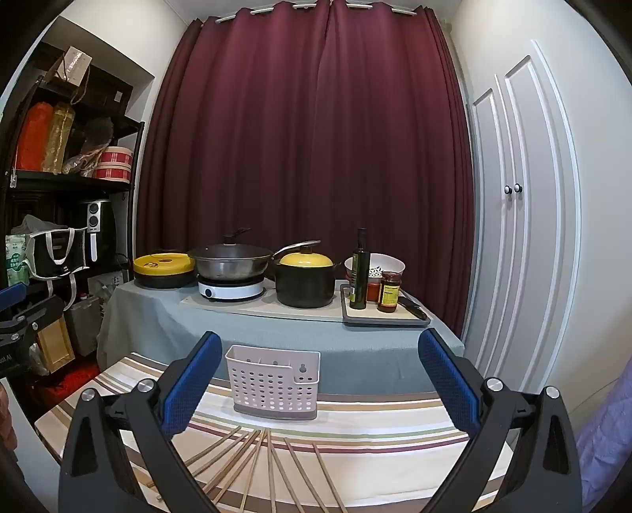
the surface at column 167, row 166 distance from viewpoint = 106.4 centimetres
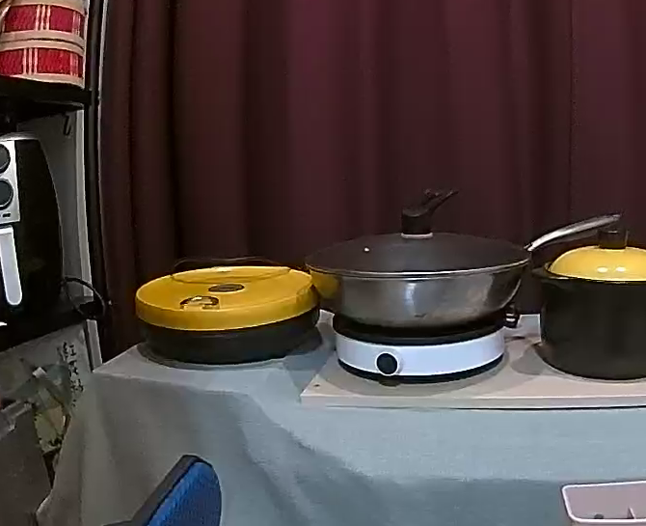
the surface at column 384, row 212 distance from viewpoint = 121.7 centimetres
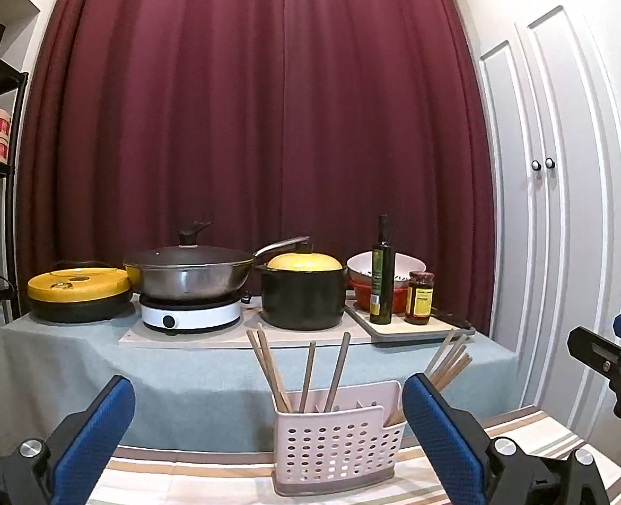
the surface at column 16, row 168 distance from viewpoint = 78.4 centimetres
